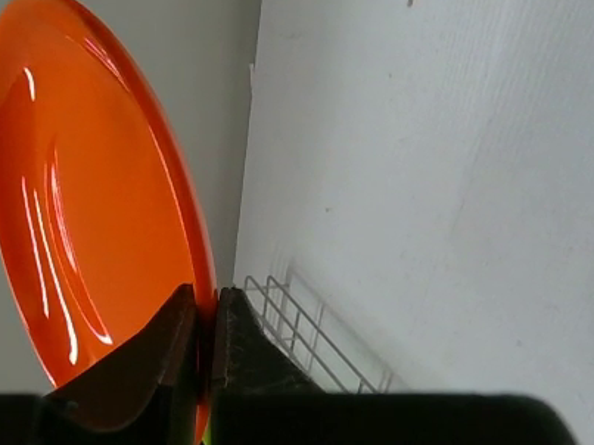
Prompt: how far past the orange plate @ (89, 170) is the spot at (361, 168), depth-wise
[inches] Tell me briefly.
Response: 12.9 in farther.

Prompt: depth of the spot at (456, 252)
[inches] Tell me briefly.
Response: Depth: 17.4 in.

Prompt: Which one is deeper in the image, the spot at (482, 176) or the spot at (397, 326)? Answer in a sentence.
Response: The spot at (397, 326), it's more distant.

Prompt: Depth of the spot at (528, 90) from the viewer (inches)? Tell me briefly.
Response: 14.6 in.

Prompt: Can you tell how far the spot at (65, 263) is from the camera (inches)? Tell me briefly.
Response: 8.4 in, roughly.

